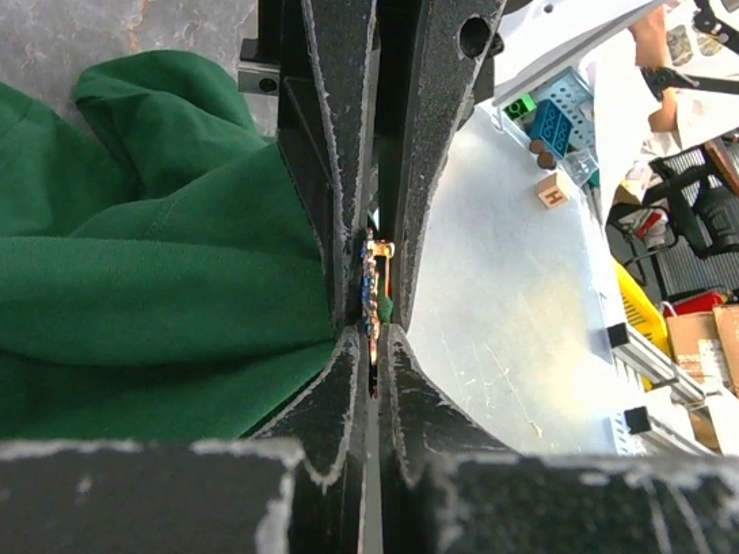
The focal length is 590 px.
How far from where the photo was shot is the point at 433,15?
5.35 inches

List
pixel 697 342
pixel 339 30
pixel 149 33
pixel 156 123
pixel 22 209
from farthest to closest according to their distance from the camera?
pixel 697 342 > pixel 149 33 > pixel 156 123 > pixel 22 209 > pixel 339 30

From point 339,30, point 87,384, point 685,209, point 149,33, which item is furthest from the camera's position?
point 685,209

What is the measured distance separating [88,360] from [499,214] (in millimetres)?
506

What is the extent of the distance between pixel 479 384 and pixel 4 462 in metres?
0.469

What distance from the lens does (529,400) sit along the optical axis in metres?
0.531

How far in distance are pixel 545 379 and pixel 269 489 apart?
1.882 feet

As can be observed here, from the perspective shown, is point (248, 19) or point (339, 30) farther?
point (248, 19)

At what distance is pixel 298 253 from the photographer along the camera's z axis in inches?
7.69

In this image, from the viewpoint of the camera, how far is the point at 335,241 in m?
0.150

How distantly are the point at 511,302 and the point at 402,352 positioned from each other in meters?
0.482

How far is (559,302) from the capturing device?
669 mm

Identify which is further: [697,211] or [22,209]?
[697,211]

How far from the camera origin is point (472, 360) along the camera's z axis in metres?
0.490

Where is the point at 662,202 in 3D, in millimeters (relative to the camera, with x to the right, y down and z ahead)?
(1851, -472, 3635)

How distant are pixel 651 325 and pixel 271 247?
1.409m

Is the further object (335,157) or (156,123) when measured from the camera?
(156,123)

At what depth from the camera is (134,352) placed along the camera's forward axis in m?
0.215

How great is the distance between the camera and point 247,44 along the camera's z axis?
7.55 inches

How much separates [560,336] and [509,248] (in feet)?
0.367

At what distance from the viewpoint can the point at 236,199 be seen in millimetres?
213

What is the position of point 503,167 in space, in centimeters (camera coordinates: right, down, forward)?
(16.4, -13.4, 71.0)

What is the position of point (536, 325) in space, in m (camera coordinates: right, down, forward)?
(0.172, 0.050, 0.602)
